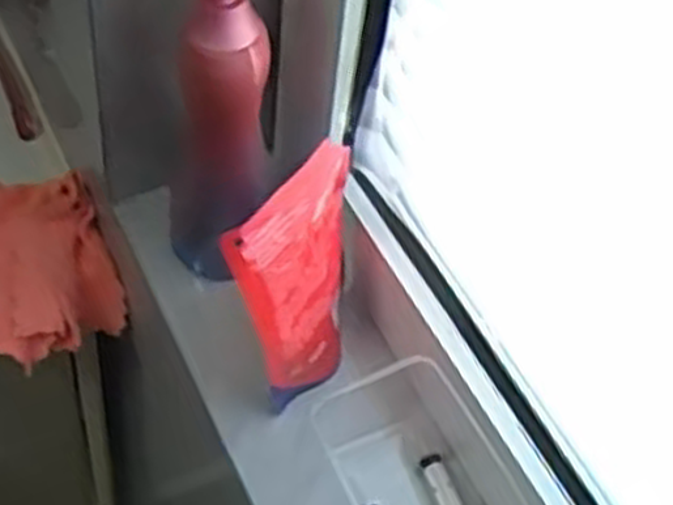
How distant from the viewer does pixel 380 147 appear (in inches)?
23.97

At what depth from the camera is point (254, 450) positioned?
61.0 centimetres

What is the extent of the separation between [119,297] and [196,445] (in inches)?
16.99

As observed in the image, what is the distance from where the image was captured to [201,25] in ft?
1.690

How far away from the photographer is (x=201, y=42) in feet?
1.709

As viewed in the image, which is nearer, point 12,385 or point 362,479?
point 362,479

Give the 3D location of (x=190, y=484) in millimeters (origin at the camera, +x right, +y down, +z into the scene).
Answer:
(-168, 266, 1173)

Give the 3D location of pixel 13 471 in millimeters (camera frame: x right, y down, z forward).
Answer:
(-316, 214, 989)

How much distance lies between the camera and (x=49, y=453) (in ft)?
3.247

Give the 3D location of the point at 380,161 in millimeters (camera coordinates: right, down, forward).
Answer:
(26, -53, 612)

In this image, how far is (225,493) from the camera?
54.80 inches

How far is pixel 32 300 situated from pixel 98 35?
0.641ft

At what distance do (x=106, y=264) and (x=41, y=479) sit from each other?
376 millimetres

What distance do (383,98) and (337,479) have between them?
0.726 ft

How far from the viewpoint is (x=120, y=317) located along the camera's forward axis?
2.496 feet

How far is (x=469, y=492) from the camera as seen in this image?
607mm

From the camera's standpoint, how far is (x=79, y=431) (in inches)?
38.92

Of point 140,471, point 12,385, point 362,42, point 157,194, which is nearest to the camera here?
point 362,42

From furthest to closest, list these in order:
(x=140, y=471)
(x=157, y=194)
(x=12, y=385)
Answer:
(x=140, y=471) → (x=12, y=385) → (x=157, y=194)

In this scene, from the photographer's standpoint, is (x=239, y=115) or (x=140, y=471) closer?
(x=239, y=115)

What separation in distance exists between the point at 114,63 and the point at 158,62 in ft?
0.092

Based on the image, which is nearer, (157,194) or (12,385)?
(157,194)

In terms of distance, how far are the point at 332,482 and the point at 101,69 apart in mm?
294
